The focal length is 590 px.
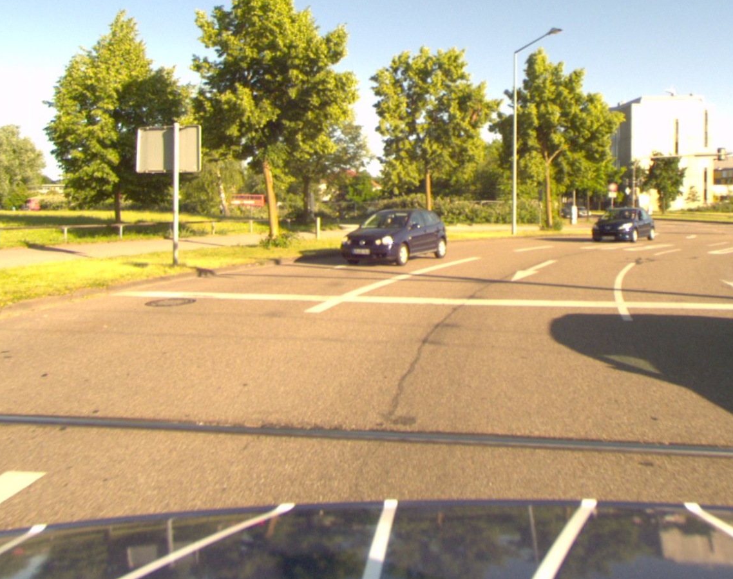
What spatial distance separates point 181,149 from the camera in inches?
545

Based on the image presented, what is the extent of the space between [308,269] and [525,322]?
7.73m

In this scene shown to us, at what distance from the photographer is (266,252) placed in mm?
19180

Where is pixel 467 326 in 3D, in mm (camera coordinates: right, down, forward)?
(1507, 524, 8750)

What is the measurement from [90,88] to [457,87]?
15.5 meters

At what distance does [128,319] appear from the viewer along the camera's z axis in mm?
9233

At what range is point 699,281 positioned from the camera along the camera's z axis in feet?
44.2

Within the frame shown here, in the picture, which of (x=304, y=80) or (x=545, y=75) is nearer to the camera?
(x=304, y=80)

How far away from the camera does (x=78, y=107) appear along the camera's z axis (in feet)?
73.6

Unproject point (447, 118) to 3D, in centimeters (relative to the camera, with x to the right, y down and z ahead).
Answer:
(379, -785, 2600)

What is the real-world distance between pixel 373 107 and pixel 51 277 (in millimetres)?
18710

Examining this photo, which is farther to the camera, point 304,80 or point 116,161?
point 116,161

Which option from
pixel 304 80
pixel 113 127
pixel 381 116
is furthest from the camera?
pixel 381 116

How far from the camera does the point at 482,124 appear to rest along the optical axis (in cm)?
2507

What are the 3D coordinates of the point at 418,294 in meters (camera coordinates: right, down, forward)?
(1.11, 0.07, 12.07)

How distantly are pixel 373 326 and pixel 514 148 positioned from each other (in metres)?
26.6

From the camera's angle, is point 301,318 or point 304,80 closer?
point 301,318

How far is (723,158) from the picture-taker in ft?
137

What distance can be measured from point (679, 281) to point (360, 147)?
21.3m

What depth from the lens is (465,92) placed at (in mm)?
27428

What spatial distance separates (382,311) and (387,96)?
1950 cm

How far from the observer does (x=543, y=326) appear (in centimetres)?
860

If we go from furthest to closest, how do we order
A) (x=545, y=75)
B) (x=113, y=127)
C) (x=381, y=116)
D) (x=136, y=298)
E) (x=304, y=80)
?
(x=545, y=75) → (x=381, y=116) → (x=113, y=127) → (x=304, y=80) → (x=136, y=298)
